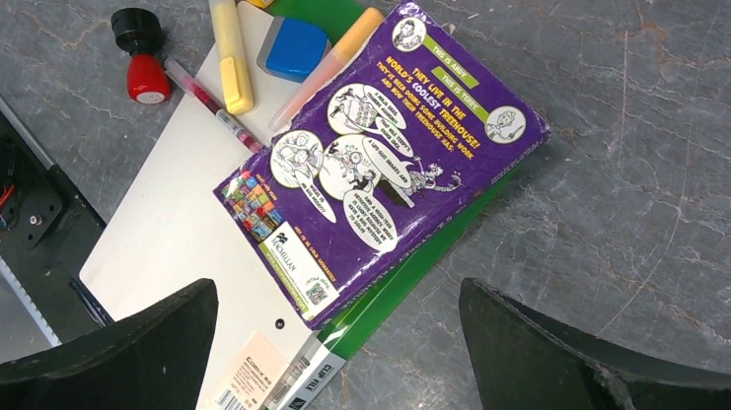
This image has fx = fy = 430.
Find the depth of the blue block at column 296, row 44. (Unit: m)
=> 0.329m
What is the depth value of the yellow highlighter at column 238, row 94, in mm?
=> 347mm
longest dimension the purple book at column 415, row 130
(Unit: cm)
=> 19.5cm
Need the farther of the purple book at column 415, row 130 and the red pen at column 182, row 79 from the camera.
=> the red pen
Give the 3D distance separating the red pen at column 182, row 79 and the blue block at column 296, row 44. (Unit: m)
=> 0.118m
